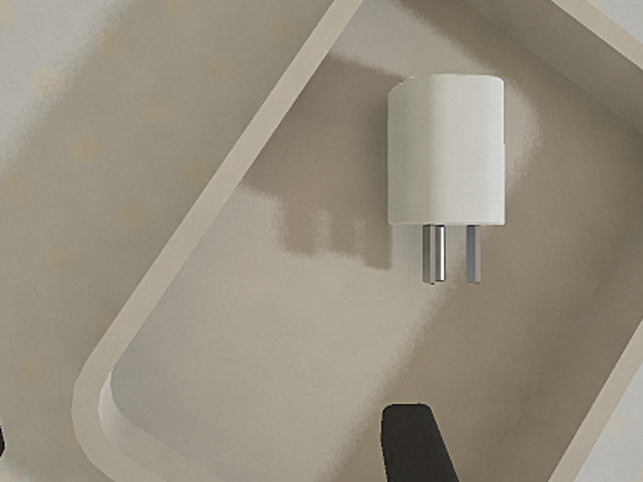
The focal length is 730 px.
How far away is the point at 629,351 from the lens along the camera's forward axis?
0.201 metres

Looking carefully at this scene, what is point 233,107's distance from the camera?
0.213 m

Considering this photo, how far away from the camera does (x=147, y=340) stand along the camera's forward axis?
0.206 metres

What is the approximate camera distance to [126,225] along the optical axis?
20.7 centimetres

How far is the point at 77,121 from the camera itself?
204mm

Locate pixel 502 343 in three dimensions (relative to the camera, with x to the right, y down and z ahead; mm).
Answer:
(55, 31, 226)

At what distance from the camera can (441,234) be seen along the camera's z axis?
20.9cm

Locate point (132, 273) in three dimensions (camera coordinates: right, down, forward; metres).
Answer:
(-0.054, 0.009, 0.208)

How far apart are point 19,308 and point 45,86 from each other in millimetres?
63

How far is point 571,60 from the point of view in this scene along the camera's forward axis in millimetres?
218

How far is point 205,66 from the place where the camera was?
211 millimetres
